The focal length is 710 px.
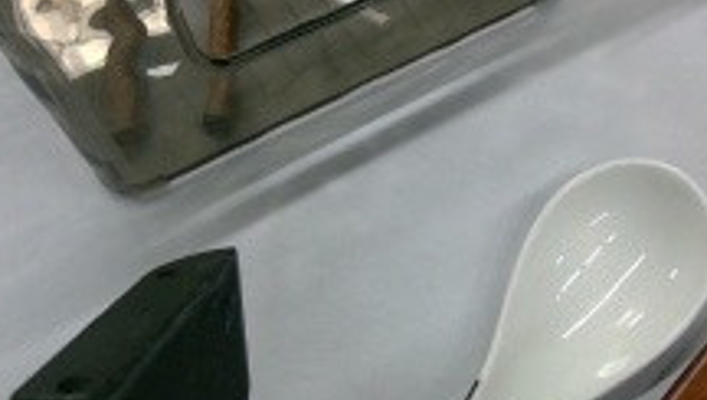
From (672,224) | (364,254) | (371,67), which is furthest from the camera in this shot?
(371,67)

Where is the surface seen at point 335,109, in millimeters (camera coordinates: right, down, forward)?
(-4, -25, 205)

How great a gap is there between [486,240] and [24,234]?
118mm

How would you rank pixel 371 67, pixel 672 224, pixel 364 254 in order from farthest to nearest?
pixel 371 67 → pixel 364 254 → pixel 672 224

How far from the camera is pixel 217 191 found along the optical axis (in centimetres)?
19.5

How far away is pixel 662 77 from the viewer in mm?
202

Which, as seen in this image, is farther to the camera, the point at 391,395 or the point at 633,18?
the point at 633,18

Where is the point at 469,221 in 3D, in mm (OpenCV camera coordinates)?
(30, 6, 182)

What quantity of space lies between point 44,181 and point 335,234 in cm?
8.0

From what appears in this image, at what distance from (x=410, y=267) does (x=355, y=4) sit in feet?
0.221

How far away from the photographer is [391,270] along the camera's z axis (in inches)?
6.95

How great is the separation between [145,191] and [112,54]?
0.047 metres

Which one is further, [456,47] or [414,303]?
[456,47]

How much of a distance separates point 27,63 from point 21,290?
60mm

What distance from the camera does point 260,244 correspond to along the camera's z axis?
7.27 inches

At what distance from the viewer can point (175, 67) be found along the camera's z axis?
169 mm

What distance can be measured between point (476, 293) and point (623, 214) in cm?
4.0

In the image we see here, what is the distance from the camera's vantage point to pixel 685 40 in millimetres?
208

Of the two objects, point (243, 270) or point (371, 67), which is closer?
point (243, 270)

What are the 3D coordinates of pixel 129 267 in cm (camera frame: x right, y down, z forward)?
(-5.5, 1.7, 18.4)

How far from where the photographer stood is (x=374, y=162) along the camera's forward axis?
195mm

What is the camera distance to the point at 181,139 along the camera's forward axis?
0.187m

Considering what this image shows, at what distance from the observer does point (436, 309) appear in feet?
0.557
